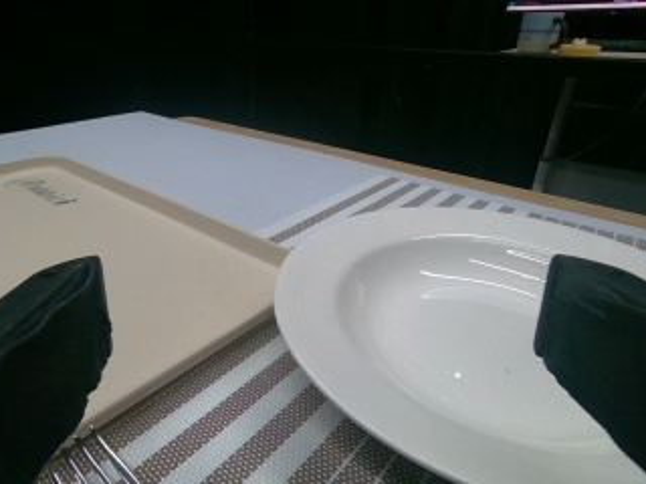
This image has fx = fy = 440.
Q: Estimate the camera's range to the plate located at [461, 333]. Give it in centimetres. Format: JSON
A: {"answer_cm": 22.8}
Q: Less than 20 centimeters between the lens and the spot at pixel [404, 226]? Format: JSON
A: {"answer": false}
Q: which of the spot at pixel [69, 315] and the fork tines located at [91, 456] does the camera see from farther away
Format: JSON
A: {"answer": "fork tines located at [91, 456]"}
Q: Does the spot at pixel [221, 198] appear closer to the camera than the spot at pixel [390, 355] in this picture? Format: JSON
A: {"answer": false}
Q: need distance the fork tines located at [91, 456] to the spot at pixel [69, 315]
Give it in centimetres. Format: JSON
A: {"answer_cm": 12.0}
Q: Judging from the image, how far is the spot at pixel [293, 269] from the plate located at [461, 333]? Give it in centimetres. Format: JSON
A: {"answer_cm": 9.0}
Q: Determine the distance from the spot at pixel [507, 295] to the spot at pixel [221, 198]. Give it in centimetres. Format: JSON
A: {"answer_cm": 24.9}
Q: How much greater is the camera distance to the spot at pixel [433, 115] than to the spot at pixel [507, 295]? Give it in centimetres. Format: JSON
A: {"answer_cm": 150.1}
